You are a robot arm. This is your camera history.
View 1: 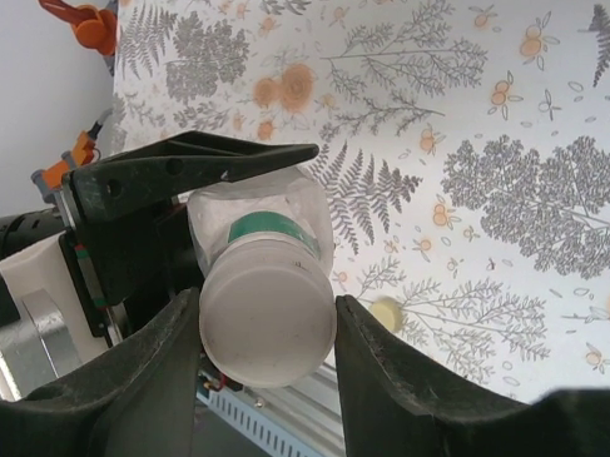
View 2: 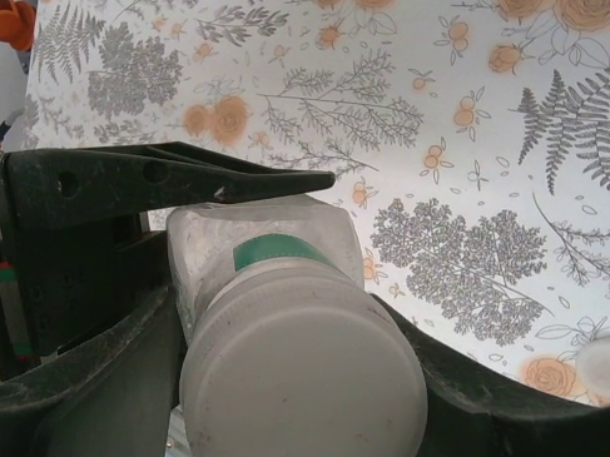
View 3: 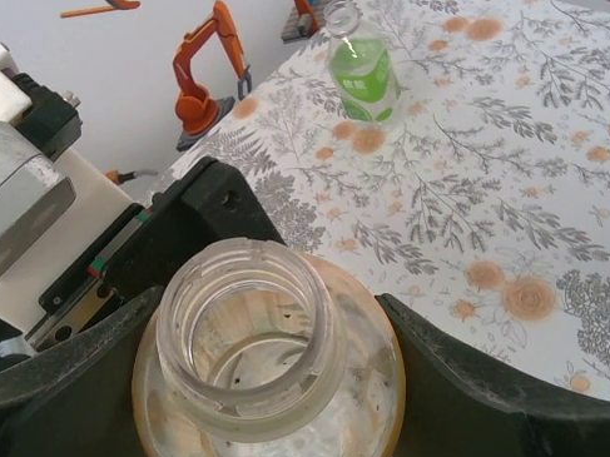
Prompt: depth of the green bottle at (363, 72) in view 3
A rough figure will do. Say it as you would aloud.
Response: fifty-two centimetres

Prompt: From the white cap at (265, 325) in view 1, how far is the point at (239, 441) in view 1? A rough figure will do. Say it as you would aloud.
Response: forty-nine centimetres

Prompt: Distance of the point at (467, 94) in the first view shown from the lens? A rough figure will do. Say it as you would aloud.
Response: thirty-seven centimetres

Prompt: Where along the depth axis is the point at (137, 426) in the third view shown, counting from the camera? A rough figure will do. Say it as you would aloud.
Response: eleven centimetres

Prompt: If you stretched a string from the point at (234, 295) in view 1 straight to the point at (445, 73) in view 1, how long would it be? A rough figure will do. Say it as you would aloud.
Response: thirty-one centimetres

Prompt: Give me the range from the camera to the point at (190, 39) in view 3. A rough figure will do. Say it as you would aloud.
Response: seventy-one centimetres

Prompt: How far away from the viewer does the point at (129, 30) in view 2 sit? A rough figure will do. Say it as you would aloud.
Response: fifty-three centimetres

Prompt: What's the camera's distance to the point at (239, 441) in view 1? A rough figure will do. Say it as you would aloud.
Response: fifty-seven centimetres

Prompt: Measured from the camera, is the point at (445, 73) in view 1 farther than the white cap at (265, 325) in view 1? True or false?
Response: true

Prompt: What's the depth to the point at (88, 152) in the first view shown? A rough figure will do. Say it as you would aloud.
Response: seventy-eight centimetres

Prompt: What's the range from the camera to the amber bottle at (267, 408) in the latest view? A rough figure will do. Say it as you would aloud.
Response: ten centimetres

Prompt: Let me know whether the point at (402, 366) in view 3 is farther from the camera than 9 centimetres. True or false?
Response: true

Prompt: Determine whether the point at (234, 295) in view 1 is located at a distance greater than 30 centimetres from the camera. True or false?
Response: false

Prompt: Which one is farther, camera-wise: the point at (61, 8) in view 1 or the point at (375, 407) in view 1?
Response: the point at (61, 8) in view 1

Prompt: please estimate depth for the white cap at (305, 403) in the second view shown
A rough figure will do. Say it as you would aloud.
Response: nine centimetres

